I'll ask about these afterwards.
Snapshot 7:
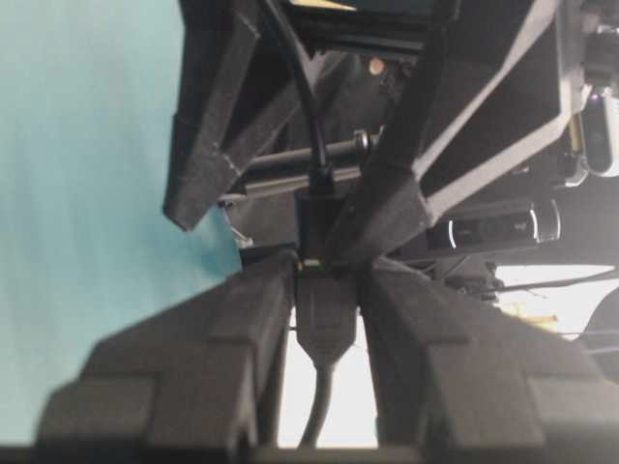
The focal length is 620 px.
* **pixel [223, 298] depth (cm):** 10
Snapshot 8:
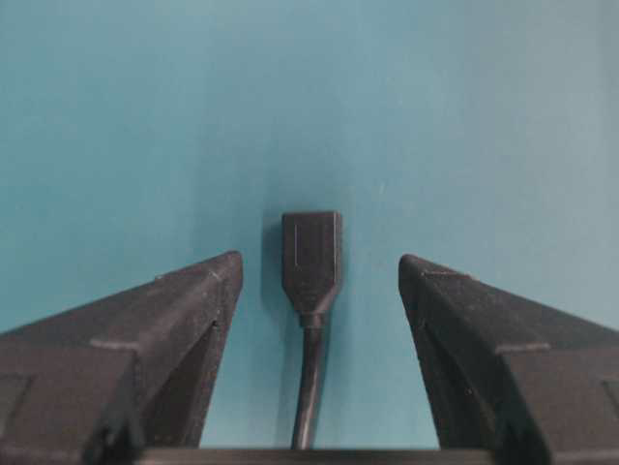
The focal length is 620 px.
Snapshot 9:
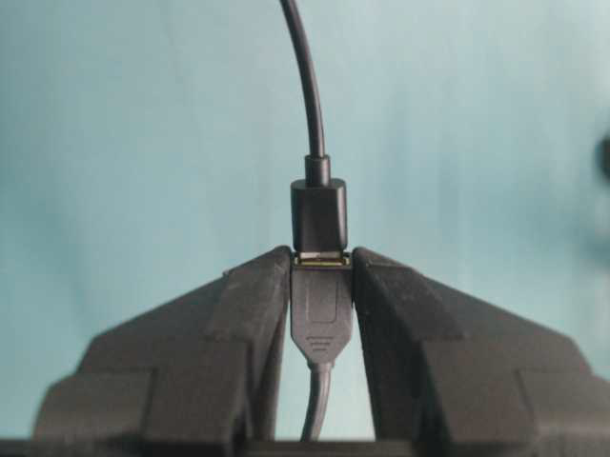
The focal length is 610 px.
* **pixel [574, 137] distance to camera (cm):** 36
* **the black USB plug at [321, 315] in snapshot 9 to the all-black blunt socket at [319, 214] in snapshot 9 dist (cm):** 3
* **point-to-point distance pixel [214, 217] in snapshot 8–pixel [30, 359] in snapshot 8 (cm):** 11
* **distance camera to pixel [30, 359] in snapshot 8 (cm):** 7
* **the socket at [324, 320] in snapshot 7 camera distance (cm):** 16
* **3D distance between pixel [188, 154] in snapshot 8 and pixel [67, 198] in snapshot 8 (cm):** 4
